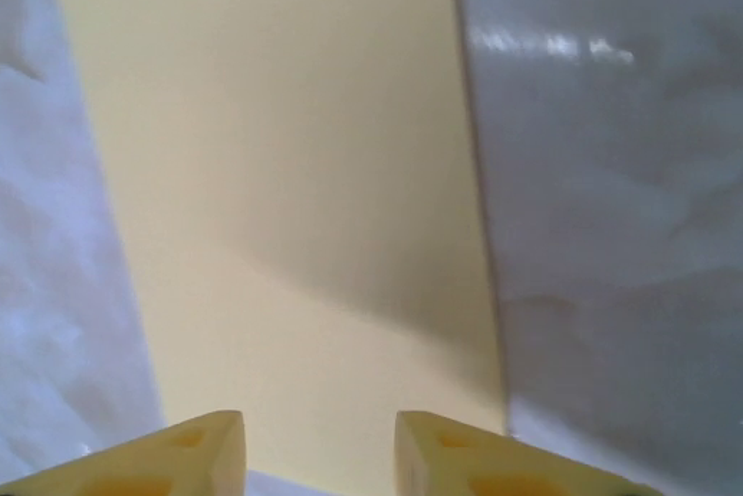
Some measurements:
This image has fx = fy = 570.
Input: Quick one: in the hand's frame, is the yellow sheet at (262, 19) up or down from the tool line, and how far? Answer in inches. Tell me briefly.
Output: It's 2.4in up.
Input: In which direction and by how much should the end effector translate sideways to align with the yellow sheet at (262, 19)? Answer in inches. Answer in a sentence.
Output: The TCP must translate sideways to align with the yellow sheet at (262, 19), by 0.4in to the left.
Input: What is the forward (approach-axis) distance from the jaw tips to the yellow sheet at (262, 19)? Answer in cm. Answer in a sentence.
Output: Along the gripper's pointing direction, the yellow sheet at (262, 19) lies ahead of the fingertips by 4.3cm.
